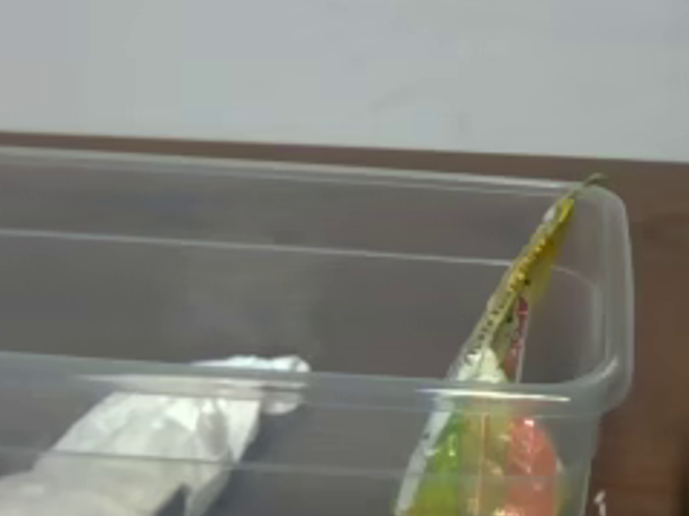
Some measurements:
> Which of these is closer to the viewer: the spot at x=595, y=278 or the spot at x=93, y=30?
The spot at x=595, y=278
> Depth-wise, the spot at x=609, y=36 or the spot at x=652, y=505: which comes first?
The spot at x=652, y=505
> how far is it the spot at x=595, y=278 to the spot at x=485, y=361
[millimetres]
45 millimeters
